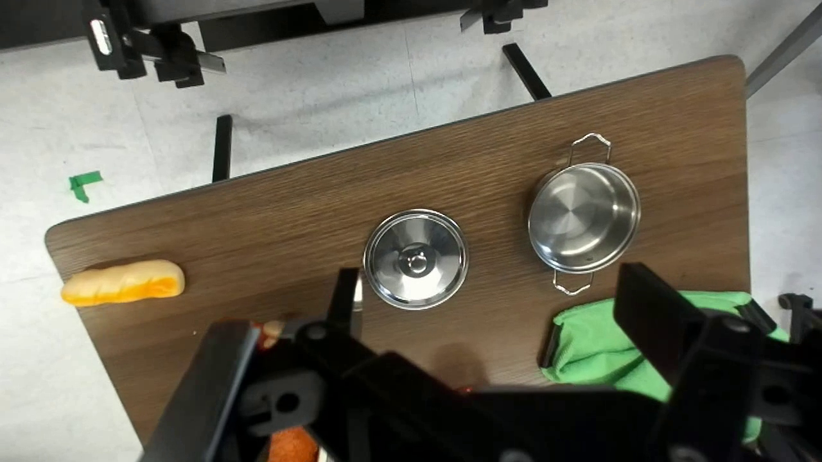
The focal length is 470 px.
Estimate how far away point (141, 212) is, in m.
0.424
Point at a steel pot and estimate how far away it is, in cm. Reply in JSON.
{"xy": [584, 219], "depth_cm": 44.6}
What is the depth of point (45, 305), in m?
1.175
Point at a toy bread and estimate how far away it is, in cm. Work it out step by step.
Pixel: (122, 283)
Endpoints: (120, 265), (125, 303)
Size in the image = √((125 - 120)² + (303 - 265)²) = 38 px
Real size ≈ 3.4 cm
Distance = focal length · real size / size in the image = 470 · 3.4 / 38 = 42.1 cm
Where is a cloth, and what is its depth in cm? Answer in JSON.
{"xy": [594, 341], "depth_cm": 47.9}
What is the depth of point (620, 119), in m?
0.428
